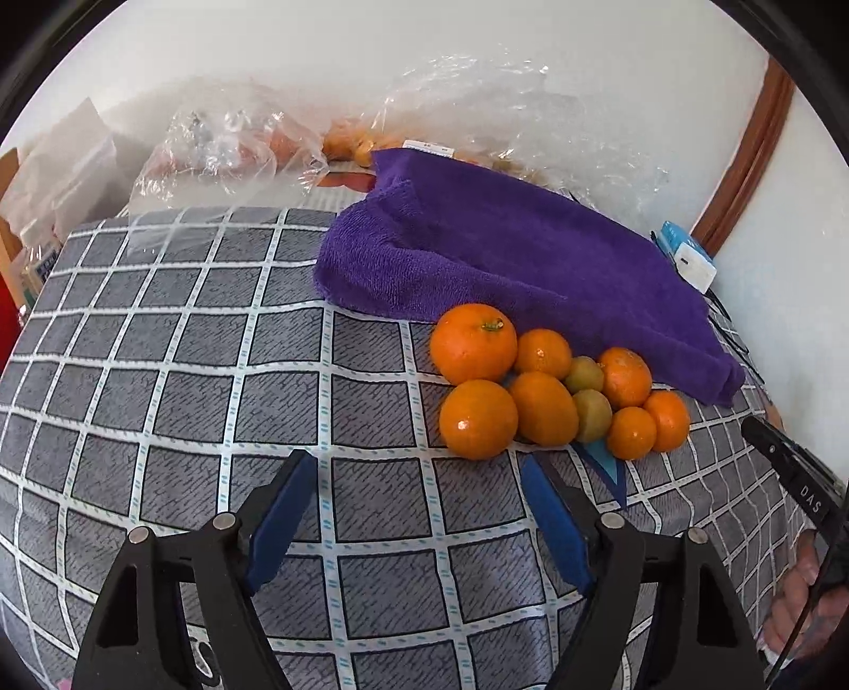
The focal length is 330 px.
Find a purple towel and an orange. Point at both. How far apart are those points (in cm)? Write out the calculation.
Purple towel: at (443, 233), depth: about 22.9 cm
Orange: at (473, 341), depth: about 14.2 cm
Offset in the image plane: about 8.9 cm
Depth offset = 22.9 - 14.2 = 8.7 cm
Distance = sqrt(offset in the image plane^2 + depth offset^2) = sqrt(8.9^2 + 8.7^2) = 12.4 cm
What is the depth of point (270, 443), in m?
0.120
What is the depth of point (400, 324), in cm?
17.8
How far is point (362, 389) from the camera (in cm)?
14.8
